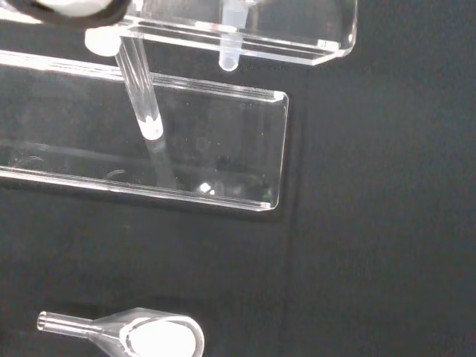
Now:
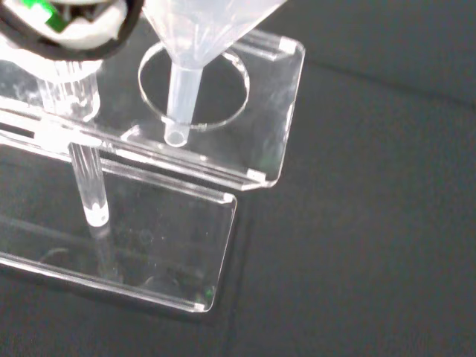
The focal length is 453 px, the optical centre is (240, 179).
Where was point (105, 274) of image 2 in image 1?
[167, 184]
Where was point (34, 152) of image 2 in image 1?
[78, 74]
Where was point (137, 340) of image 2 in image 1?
[210, 241]
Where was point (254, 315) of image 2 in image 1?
[320, 208]
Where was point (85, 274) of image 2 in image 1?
[150, 186]
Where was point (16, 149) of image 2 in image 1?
[59, 72]
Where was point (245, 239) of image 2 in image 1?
[301, 135]
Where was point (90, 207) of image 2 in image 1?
[144, 120]
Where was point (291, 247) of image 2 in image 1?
[350, 138]
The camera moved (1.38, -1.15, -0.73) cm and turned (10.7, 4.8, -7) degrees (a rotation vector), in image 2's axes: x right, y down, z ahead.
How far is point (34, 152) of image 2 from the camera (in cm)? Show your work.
Same point in image 1: (78, 74)
Lens distortion: small
Without the rotation = (78, 74) rotated by (-10.7, -4.8, 7) degrees = (48, 137)
Parallax in y = 137 - 152 = -15 px
Pixels from centre = 137 - 179 = -42 px
Depth = (focal length * move down - pixels from centre * move ahead) / parallax = (453 * (-1.15) - (-42) * (-0.73)) / (-15) = (-520.95 - 30.66) / (-15) = -551.61 / (-15) = 36.8 cm
